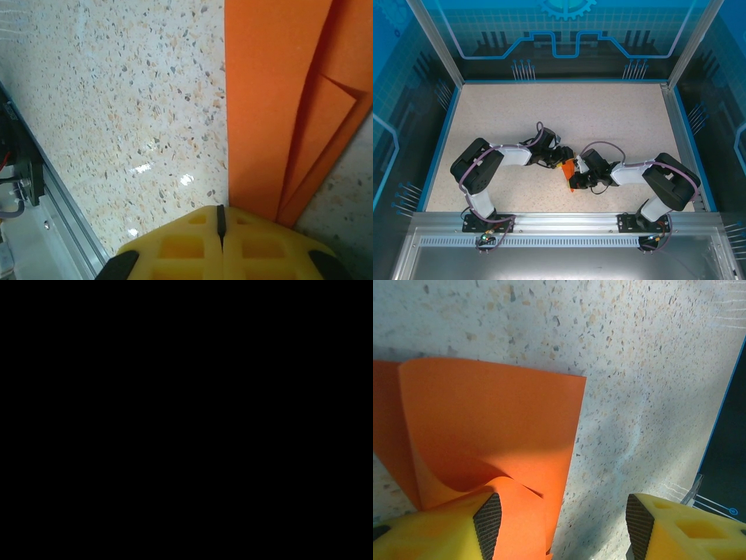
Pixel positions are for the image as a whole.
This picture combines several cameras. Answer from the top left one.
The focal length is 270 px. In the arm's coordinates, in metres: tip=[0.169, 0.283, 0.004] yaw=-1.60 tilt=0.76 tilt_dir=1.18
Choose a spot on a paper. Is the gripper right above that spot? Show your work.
Paper: at (287, 55)
Where the gripper would land: (228, 218)
Offset right in the picture ≈ 0.022 m
Offset up in the picture ≈ 0.055 m
Picture right, in the arm's axes = (cos(yaw), sin(yaw)) = (cos(-1.60), sin(-1.60)) = (-0.029, -1.000)
Picture up, in the arm's axes = (-sin(yaw), cos(yaw)) = (1.000, -0.029)
Move = offset right × picture right + offset up × picture up = 0.022 × (-0.029, -1.000) + 0.055 × (1.000, -0.029) = (0.054, -0.024) m
Goal = tip + move = (0.169, 0.283) + (0.054, -0.024) = (0.223, 0.259) m
Distance to move = √(0.054² + (-0.024)²) = 0.059 m
Lined up (within 0.02 m)? 0.059 ≥ 0.02, so no
